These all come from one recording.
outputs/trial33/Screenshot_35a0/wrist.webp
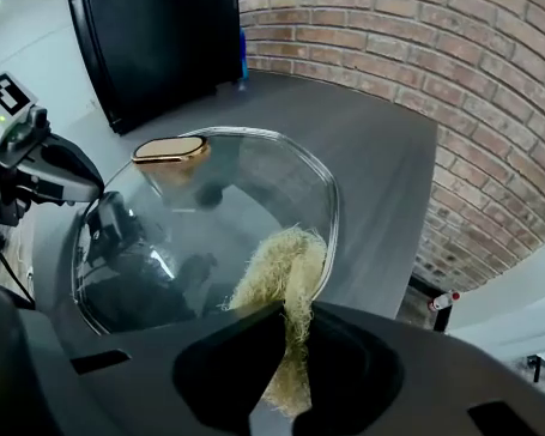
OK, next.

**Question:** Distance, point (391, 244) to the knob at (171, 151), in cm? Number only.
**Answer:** 20.8

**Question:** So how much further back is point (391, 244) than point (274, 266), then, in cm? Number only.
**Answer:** 2.4

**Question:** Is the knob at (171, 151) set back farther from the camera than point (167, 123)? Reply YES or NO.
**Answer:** NO.

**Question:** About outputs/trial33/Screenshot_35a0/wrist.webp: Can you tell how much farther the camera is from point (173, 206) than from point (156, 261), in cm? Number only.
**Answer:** 3.8

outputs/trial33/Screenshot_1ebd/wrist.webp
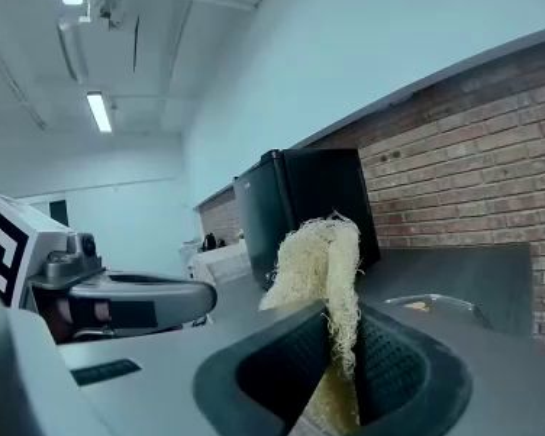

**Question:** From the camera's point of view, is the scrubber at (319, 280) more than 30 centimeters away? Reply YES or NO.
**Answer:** NO.

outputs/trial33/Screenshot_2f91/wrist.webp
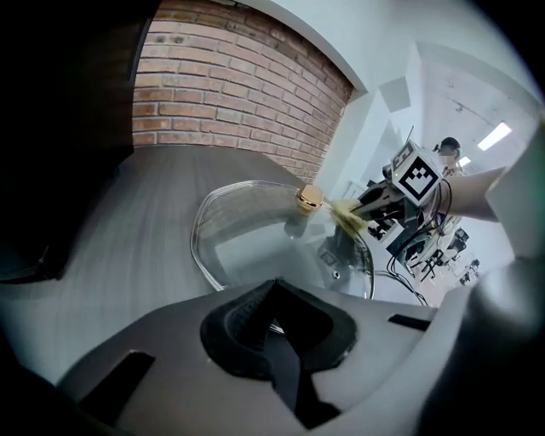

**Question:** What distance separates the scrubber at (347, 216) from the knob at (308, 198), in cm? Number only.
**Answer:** 15.7

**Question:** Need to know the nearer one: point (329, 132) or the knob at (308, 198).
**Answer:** knob at (308, 198)

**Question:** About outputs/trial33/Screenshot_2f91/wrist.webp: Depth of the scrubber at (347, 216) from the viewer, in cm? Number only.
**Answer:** 25.7

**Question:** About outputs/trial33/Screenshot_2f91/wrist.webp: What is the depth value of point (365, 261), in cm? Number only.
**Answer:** 19.0

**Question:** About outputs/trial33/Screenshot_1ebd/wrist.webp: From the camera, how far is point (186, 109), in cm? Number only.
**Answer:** 365.3

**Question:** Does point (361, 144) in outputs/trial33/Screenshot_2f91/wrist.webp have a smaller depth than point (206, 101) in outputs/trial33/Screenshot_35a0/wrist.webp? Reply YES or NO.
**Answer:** NO.

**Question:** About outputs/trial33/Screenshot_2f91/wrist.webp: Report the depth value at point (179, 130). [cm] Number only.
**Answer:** 40.6

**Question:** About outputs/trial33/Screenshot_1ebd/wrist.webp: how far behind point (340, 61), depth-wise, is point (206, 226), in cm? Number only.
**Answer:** 320.2

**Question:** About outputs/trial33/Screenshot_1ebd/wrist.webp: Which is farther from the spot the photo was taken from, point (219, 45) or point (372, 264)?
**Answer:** point (219, 45)

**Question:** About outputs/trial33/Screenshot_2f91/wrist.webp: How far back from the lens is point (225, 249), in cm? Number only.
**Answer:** 14.6

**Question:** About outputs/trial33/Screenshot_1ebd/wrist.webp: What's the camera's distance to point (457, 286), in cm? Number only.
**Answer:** 44.0

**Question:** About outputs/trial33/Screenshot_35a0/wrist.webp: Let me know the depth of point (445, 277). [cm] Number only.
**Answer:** 60.6

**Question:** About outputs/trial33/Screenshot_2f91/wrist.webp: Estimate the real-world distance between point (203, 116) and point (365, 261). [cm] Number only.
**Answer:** 71.5

